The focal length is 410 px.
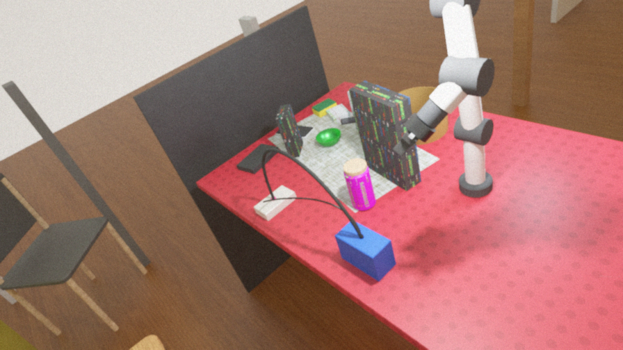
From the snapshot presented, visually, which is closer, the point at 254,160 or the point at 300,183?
the point at 300,183

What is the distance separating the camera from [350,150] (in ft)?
4.867

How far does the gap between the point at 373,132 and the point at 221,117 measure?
30.49 inches

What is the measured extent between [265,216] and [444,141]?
0.644 m

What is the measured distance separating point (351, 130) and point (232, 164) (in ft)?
1.589

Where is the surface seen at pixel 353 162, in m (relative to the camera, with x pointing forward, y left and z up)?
(1.171, -0.119, 0.036)

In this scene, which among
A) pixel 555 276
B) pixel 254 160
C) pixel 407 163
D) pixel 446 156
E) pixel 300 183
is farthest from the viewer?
pixel 254 160

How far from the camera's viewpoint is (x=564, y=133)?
1.250 meters

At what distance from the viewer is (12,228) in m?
2.140

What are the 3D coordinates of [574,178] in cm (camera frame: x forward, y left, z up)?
(110.3, -70.4, -0.8)

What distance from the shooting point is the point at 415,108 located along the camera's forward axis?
1.526 metres

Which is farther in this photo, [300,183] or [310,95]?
[310,95]

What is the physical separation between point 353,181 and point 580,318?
1.955 ft

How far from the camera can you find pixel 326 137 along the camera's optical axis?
62.03 inches

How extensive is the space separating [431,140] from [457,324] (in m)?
0.679

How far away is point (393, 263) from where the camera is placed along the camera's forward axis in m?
1.026

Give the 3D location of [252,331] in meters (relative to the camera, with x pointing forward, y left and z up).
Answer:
(1.981, 0.285, -0.753)

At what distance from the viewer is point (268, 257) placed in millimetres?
2183

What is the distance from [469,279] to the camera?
3.115 feet

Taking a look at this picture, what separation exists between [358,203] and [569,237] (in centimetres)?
52.6

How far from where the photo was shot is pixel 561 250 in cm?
94.5

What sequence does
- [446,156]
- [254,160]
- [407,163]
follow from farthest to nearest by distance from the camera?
[254,160]
[446,156]
[407,163]

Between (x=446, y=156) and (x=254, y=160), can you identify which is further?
(x=254, y=160)
